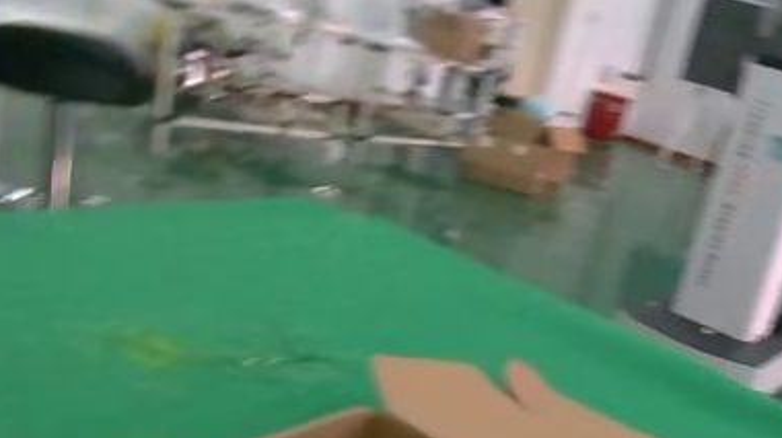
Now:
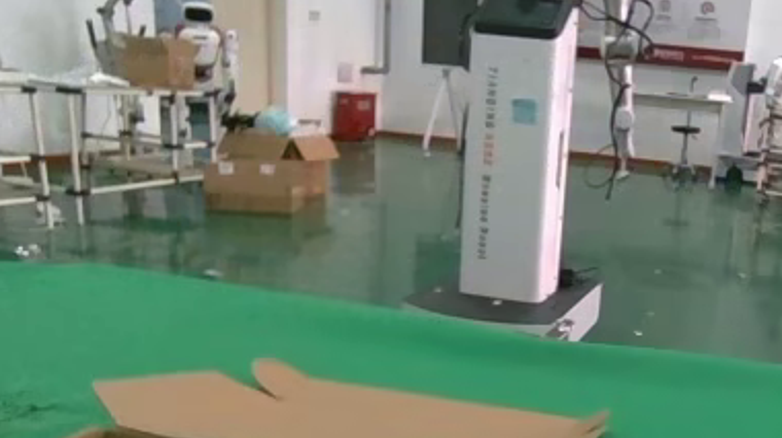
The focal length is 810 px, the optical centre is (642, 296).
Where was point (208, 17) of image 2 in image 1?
[505, 3]
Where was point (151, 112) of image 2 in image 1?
[435, 78]
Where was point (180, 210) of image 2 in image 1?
[436, 171]
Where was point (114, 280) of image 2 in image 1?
[391, 241]
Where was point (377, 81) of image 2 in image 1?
[634, 87]
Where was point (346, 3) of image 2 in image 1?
[624, 10]
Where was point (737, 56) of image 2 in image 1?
out of view
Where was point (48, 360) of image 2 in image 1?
[326, 310]
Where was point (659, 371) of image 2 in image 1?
out of view
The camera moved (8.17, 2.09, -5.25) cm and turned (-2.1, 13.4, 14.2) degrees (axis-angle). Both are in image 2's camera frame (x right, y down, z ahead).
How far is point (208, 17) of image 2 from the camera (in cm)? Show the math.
Same point in image 1: (505, 3)
Lens distortion: small
With the camera's turn undone = (505, 3) rotated by (2.1, -13.4, -14.2) degrees = (215, 15)
Disparity in x = 215 - 208 = 7 px, too small to triangulate
Depth ≈ 516.2 cm
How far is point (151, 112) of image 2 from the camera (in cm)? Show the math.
Same point in image 1: (435, 78)
Lens distortion: small
With the camera's turn undone = (435, 78) rotated by (2.1, -13.4, -14.2) degrees = (156, 111)
Disparity in x = 156 - 151 = 5 px, too small to triangulate
Depth ≈ 505.5 cm
